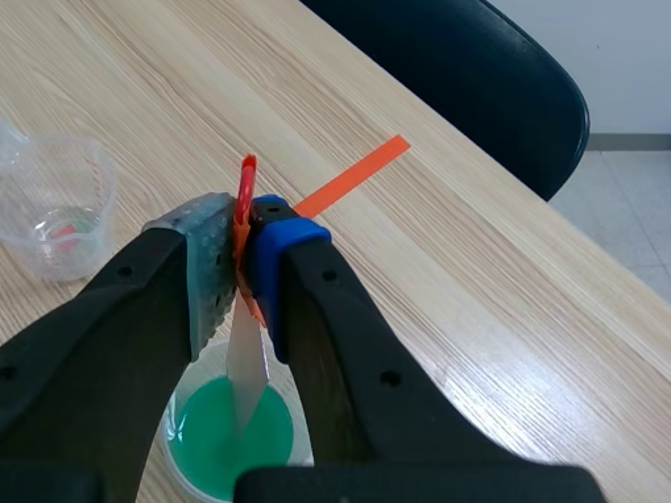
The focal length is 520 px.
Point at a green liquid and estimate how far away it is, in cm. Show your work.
Position in the image: (211, 454)
Endpoints: (178, 468), (281, 399)
Apparent size = √((281 - 178)² + (468 - 399)²) = 124 px
Real size ≈ 8.2 cm
Distance from the camera = focal length × real size / apparent size = 520 × 8.2 / 124 = 34.4 cm
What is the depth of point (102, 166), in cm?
37.8
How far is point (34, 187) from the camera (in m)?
0.43
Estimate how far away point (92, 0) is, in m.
0.59
